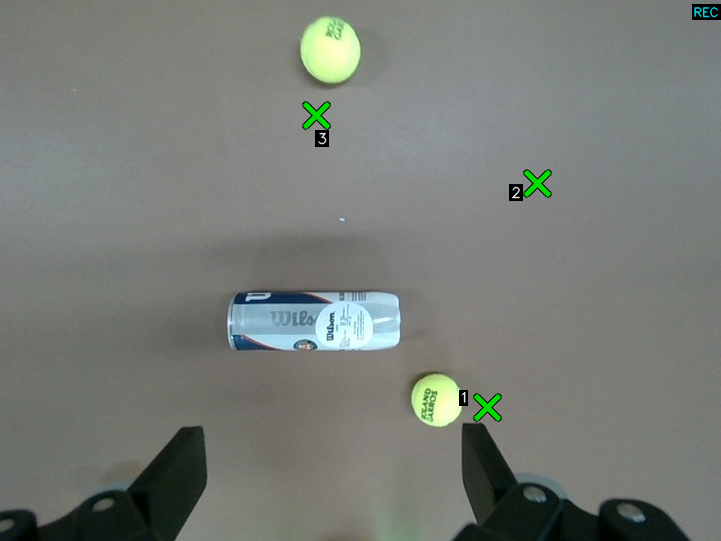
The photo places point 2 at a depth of 22 in.
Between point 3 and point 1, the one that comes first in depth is point 3.
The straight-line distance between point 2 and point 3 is 12 in.
